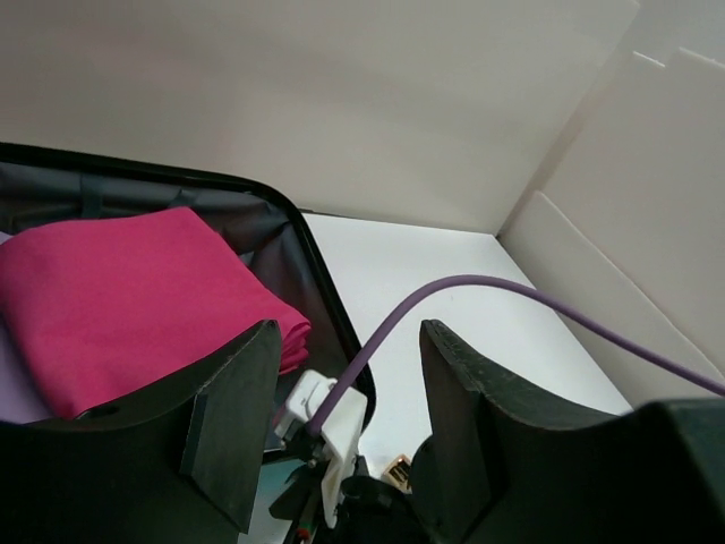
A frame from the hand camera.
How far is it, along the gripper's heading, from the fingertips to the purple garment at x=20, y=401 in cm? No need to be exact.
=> 7
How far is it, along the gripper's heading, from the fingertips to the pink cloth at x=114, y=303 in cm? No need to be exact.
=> 17
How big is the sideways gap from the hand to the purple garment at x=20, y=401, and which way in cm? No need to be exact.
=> left: 27
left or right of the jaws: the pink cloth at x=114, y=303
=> left
